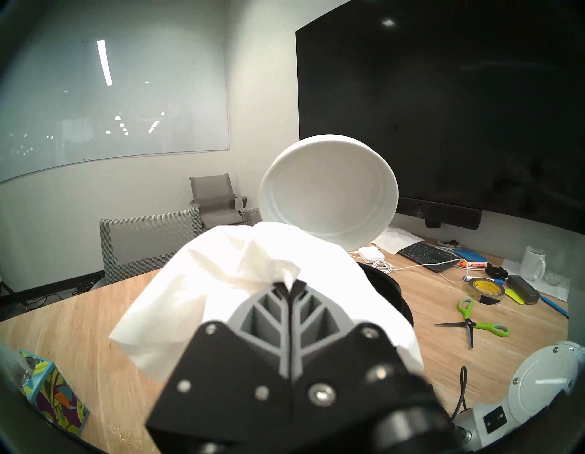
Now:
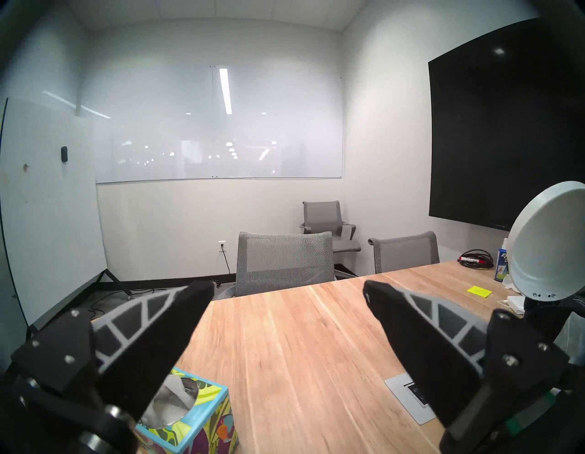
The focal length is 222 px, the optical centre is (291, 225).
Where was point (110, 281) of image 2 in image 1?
[7, 293]
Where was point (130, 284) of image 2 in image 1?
[24, 293]
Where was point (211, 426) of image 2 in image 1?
[48, 392]
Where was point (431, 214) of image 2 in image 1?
hidden
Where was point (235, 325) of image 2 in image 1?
[93, 315]
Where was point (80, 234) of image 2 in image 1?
out of view
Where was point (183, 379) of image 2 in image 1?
[27, 358]
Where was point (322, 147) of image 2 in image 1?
[206, 118]
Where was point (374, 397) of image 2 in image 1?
hidden
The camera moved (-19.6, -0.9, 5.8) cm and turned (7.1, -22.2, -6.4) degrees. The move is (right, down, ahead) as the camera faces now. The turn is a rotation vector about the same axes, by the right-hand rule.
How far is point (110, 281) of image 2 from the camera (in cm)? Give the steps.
Same point in image 1: (7, 293)
Lens distortion: too large to triangulate
Depth ≈ 215.9 cm
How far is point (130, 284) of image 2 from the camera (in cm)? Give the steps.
Same point in image 1: (24, 293)
Lens distortion: too large to triangulate
Depth ≈ 222.8 cm
